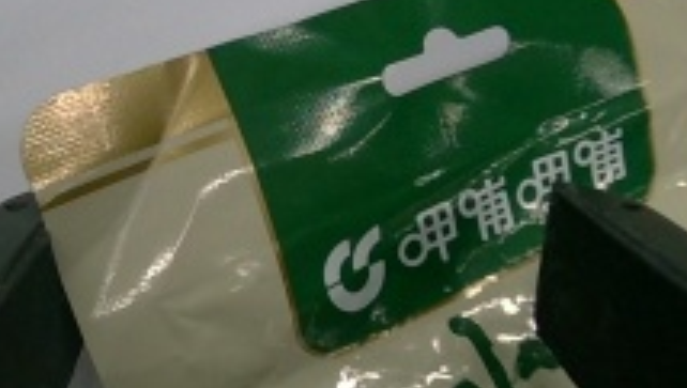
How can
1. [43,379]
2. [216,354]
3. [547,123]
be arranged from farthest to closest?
[547,123] → [216,354] → [43,379]

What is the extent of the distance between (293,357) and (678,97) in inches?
3.35

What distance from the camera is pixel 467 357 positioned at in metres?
0.113

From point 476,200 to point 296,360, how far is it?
0.127ft

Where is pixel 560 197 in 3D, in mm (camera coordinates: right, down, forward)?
(27, 0, 94)

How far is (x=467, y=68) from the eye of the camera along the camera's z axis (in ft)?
0.378

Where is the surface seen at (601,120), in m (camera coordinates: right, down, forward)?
(0.043, -0.013, 0.126)

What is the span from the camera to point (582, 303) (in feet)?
0.299

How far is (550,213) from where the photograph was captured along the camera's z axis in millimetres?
96

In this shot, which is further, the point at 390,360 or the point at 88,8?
the point at 88,8

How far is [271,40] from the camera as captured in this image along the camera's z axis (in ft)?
0.339

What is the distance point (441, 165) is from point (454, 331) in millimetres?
27

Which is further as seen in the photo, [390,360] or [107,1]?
[107,1]

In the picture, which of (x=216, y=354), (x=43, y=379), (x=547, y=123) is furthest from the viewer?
(x=547, y=123)

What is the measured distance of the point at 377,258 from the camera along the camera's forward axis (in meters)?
0.108

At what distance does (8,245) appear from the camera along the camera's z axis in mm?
73

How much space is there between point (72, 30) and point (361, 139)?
66 millimetres

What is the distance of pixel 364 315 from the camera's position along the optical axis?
109 mm

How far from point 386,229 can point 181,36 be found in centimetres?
6.0

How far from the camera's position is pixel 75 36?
0.428ft

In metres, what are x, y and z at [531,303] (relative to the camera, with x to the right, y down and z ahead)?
(0.029, 0.017, 0.114)

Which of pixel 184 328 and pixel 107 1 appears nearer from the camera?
pixel 184 328

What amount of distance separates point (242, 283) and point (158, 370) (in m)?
0.017
